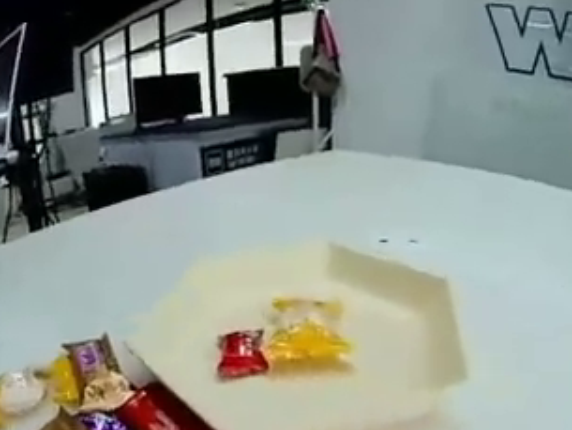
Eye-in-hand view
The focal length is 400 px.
(1) What is the Euclidean distance between point column 145, row 231 and the small red packet near column 240, row 355, in centimetres?
Solution: 33.7 cm
(2) how far is point column 533, row 149 from the yellow packet near column 306, row 342 in real life
Give it in centimetres.
Solution: 88.8 cm
(3) I'm checking: the small red packet near column 240, row 355 further than 50 cm from the camera?
Solution: nope
(4) Camera-wise, point column 188, row 168 or point column 128, row 320, which is closer?
Solution: point column 128, row 320
(5) From the camera, how far is the cream tray near column 415, row 348, in centimetres?
Solution: 24.0 cm
